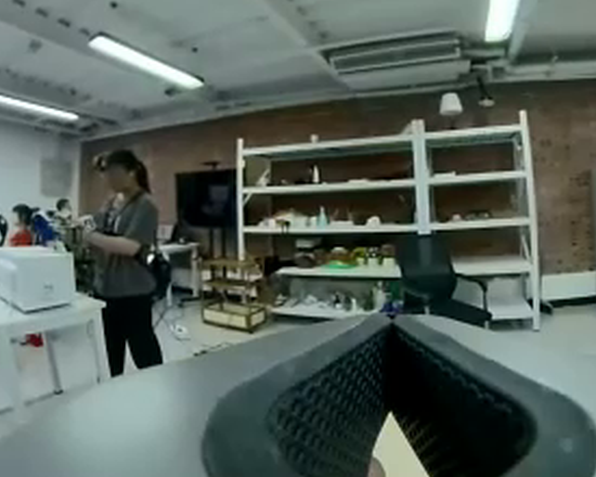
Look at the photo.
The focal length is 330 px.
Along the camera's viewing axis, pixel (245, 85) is 3.97 metres out.
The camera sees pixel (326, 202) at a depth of 3.69 metres.
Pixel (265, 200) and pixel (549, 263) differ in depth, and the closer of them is pixel (549, 263).
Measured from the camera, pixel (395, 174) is 3.31 metres away.
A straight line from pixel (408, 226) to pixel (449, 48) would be 1.69 metres long.
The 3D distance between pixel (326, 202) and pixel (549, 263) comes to 2.49 metres.
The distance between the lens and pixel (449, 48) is 2.34 metres.
